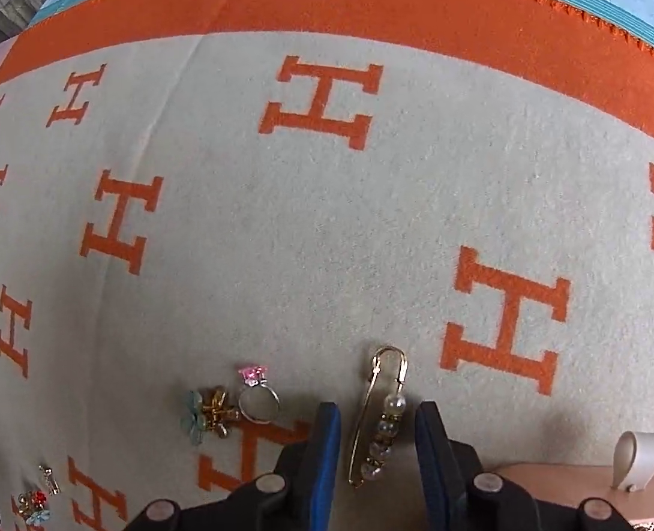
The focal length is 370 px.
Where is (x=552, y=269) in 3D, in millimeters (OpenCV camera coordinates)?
(83, -1, 118)

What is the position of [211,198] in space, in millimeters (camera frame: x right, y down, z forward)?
(-48, -28, 145)

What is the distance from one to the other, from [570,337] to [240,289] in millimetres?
126

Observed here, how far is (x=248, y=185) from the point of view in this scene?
0.14 m

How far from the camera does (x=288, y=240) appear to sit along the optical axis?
0.14 m

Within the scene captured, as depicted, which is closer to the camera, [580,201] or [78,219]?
[580,201]

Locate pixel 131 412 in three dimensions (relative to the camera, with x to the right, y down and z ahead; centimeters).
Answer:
(-9.0, 6.1, 13.7)

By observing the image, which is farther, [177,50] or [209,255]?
[177,50]

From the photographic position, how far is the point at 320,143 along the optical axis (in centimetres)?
14.1

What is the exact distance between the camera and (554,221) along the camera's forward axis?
0.12m

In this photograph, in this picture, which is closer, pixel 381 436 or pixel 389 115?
pixel 381 436

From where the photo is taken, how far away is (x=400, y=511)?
0.11 meters

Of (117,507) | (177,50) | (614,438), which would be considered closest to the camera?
(614,438)

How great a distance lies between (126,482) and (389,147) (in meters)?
0.19

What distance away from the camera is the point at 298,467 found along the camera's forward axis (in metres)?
0.08

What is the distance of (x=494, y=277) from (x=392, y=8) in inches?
5.55

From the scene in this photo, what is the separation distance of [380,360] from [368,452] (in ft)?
0.11

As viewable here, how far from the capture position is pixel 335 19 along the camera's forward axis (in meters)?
0.15

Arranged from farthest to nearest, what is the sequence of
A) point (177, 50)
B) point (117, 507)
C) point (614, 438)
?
point (177, 50)
point (117, 507)
point (614, 438)

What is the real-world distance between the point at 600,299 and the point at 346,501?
0.416 ft

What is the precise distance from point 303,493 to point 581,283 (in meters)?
0.12

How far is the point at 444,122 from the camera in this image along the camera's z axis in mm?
134

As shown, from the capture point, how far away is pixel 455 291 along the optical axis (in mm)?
123
